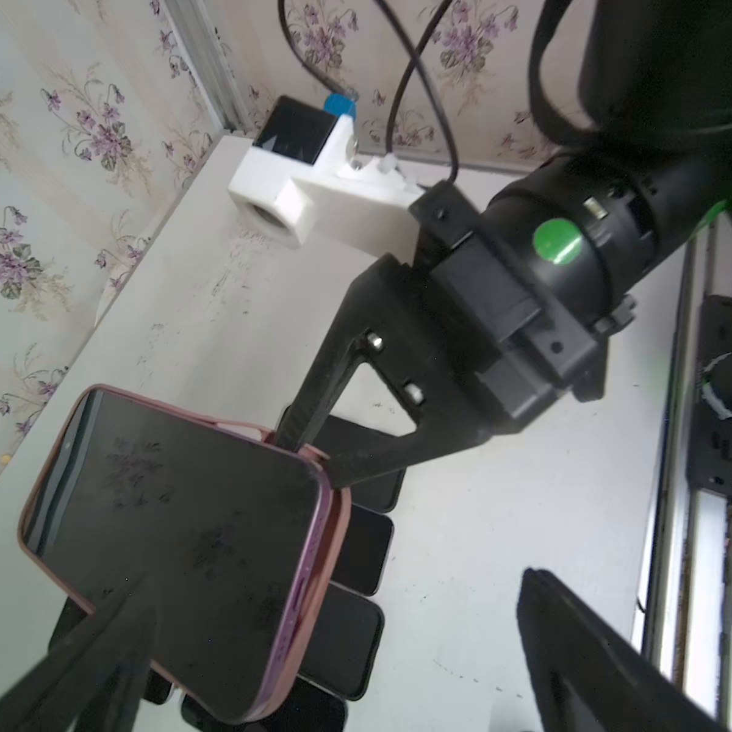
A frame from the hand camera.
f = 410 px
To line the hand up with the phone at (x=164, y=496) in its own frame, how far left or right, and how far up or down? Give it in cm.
6.5 cm to the left, 2.2 cm down

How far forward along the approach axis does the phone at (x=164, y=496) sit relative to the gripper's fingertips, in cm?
5.1 cm

